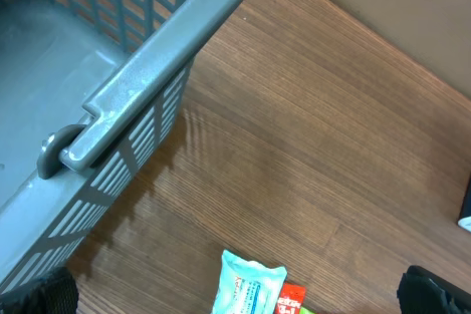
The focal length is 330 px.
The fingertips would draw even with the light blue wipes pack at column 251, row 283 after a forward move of 20.4 centimetres.
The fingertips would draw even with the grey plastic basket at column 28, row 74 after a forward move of 30.1 centimetres.
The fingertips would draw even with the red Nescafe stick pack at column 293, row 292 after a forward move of 21.1 centimetres.
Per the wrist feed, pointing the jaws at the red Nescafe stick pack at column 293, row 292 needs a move down.
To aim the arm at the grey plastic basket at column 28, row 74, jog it 23.7 centimetres left and 0.8 centimetres up.
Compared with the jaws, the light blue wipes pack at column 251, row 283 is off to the right.
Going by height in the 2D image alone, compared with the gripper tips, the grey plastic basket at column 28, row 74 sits higher.
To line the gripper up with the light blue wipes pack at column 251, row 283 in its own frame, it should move 1.4 centimetres right and 20.6 centimetres down.
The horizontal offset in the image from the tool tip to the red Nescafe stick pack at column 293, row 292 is 6.4 centimetres right.
